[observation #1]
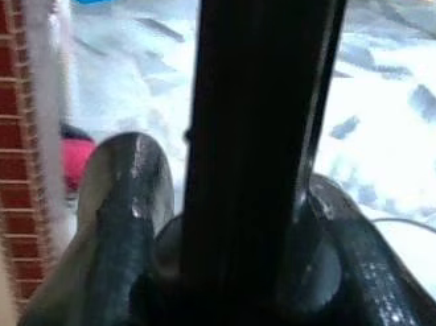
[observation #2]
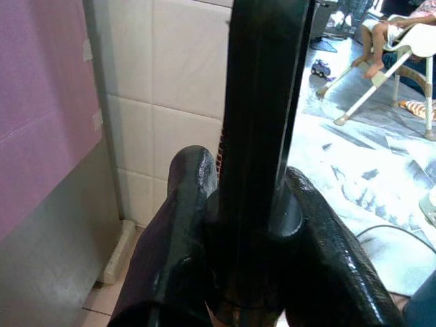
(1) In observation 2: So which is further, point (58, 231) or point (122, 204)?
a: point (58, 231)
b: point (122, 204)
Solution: b
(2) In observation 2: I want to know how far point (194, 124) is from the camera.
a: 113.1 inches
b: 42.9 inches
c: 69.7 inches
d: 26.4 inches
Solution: d
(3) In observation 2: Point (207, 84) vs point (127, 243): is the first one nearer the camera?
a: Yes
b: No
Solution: a
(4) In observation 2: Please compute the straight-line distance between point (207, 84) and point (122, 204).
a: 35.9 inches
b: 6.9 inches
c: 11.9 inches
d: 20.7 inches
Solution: d
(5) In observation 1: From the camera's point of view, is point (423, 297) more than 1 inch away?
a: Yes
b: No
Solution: a
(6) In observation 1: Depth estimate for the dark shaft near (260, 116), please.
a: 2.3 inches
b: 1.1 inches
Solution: a
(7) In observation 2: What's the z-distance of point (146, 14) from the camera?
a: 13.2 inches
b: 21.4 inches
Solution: b
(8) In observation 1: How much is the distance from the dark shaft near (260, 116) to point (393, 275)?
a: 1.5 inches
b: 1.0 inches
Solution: b
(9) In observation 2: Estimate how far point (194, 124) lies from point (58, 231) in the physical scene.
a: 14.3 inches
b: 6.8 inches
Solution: a
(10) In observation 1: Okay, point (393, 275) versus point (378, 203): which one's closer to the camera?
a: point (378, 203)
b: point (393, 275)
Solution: b
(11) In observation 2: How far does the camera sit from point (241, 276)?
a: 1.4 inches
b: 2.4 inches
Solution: b
